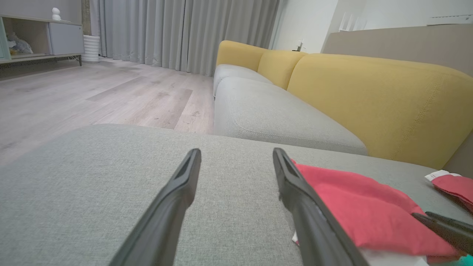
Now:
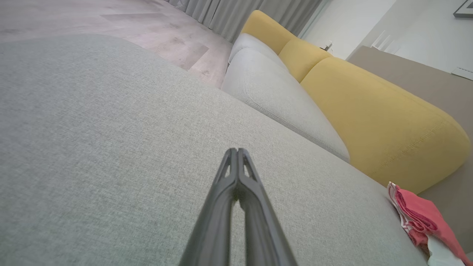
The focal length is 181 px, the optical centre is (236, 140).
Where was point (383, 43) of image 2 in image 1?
[349, 23]
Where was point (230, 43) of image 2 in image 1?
[211, 78]
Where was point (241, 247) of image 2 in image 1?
out of view
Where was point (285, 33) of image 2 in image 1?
[256, 50]
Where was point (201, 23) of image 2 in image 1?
[179, 70]
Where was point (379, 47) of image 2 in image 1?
[347, 28]
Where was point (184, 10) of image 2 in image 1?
[161, 65]
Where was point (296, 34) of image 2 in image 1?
[266, 47]
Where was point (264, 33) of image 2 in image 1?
[237, 57]
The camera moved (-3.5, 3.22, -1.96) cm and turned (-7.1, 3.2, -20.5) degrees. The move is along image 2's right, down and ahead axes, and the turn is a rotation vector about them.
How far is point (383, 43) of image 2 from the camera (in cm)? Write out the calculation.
Same point in image 1: (349, 23)
Lens distortion: too large to triangulate
Depth ≈ 149.8 cm
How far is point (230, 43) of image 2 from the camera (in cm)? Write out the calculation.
Same point in image 1: (211, 78)
Lens distortion: small
With the camera's turn undone = (211, 78) rotated by (7.1, -3.2, 20.5) degrees = (228, 45)
Shift in x = 228 - 230 = -2 px, too small to triangulate
Depth ≈ 314.2 cm
